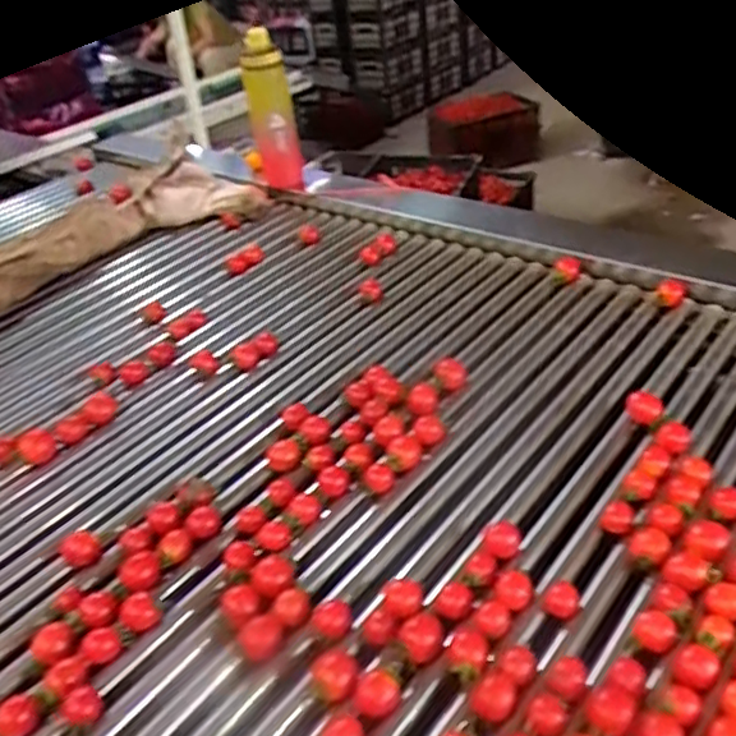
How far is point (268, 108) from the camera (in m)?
1.067
